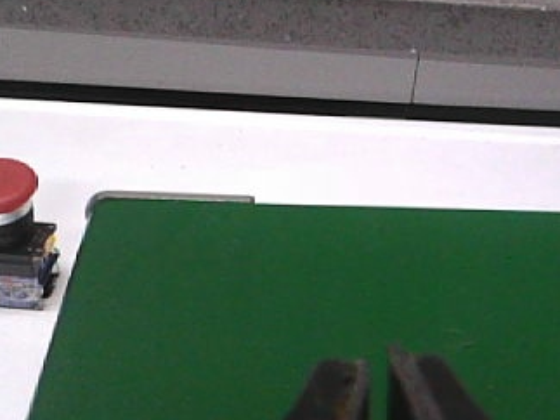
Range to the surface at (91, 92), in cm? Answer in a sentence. In camera coordinates, the surface at (91, 92) has a depth of 61.4 centimeters.
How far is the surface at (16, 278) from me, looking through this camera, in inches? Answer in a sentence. Relative to the camera, the surface at (16, 278) sits at a depth of 17.8 inches.
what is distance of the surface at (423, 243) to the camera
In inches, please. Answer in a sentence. The distance from the camera to the surface at (423, 243) is 16.0 inches.
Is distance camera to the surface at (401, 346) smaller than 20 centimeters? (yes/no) no
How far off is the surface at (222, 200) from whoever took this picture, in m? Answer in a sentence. Looking through the camera, the surface at (222, 200) is about 0.427 meters away.
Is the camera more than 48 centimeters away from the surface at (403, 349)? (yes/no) no
